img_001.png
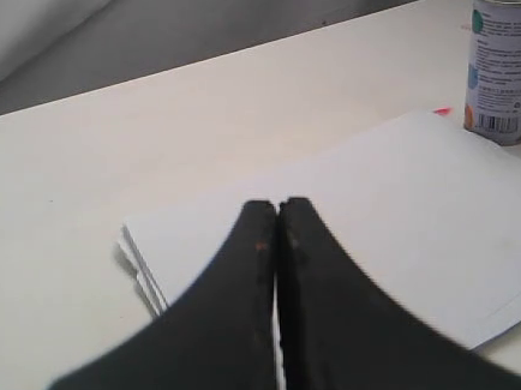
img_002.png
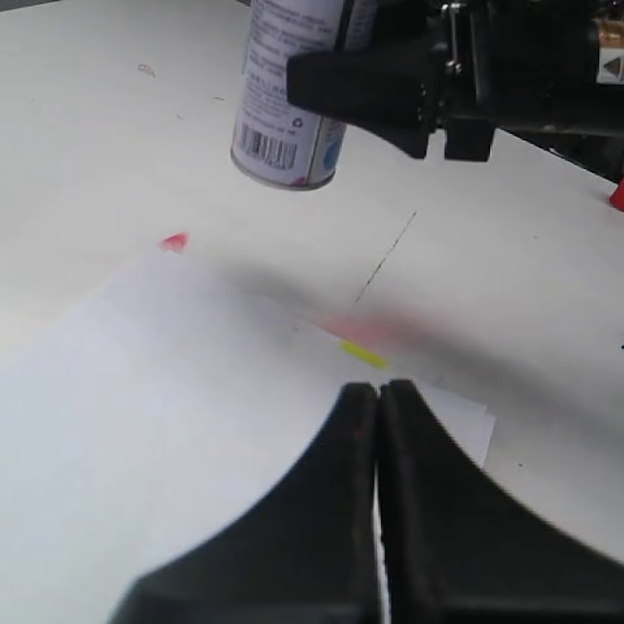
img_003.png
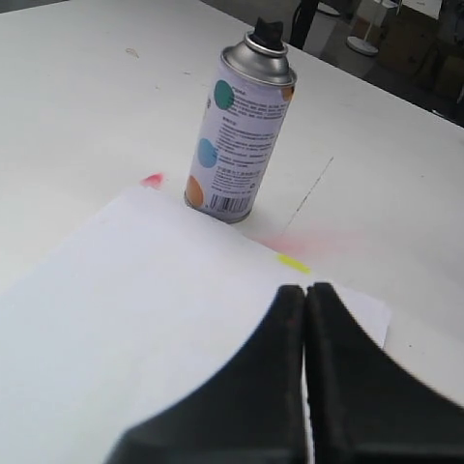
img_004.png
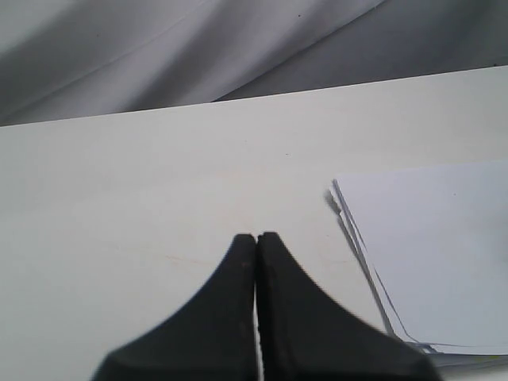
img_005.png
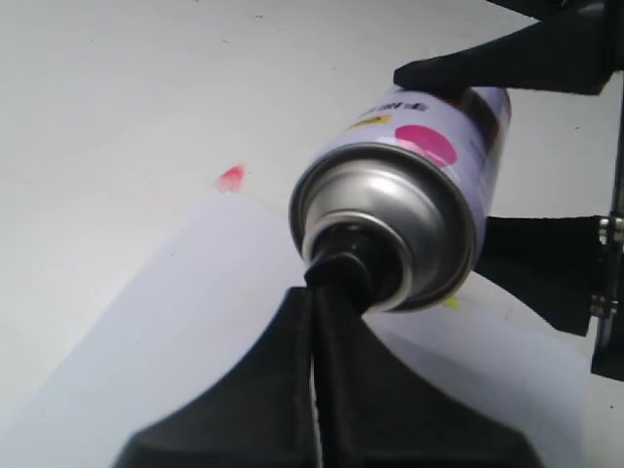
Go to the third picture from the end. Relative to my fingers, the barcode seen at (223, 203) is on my left.
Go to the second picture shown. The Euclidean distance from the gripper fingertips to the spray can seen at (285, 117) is nineteen centimetres.
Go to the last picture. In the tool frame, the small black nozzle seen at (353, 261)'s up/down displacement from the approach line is two centimetres up.
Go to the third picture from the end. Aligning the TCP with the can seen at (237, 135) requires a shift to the left.
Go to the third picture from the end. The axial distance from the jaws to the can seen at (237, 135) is twenty-five centimetres.
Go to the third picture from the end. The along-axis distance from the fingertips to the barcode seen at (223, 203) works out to twenty-seven centimetres.
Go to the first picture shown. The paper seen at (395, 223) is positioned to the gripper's right.
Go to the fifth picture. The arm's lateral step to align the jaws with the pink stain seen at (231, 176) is five centimetres to the left.
